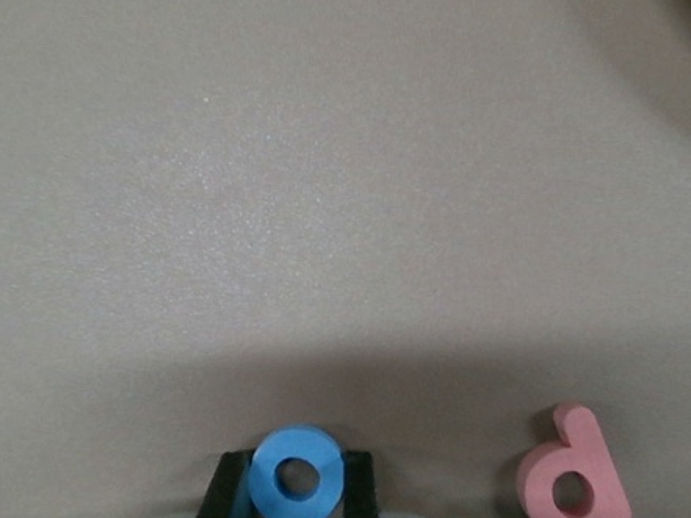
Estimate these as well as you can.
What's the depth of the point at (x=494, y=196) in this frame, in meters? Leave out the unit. 0.167
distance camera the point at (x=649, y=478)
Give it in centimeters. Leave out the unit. 16.3
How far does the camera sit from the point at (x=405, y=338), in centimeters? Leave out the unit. 16.3
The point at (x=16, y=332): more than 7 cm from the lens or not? Yes.
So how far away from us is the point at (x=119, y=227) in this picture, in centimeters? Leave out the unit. 16.3
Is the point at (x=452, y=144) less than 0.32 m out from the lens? Yes.
